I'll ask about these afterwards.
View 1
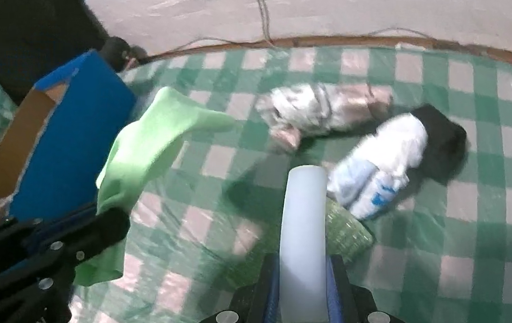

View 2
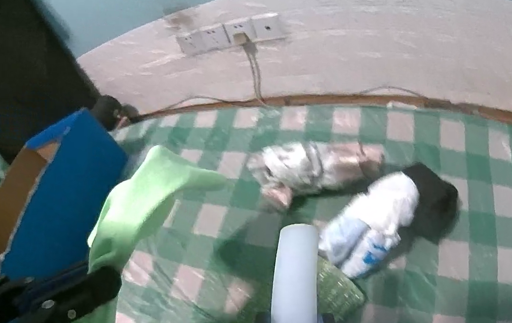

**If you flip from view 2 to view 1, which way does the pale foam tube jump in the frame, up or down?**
Up.

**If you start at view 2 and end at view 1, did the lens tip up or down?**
Down.

